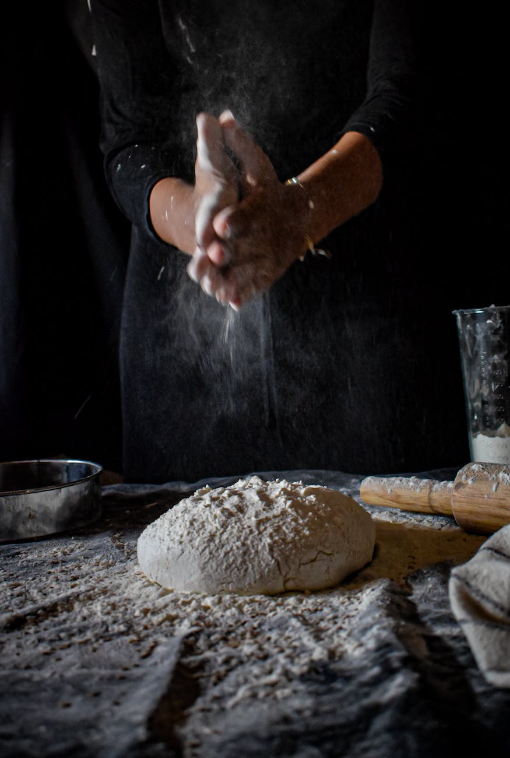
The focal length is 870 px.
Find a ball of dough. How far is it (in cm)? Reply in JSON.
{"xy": [259, 540], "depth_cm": 78.1}
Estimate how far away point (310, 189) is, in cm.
107.2
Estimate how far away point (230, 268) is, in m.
1.013
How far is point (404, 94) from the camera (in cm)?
115.9
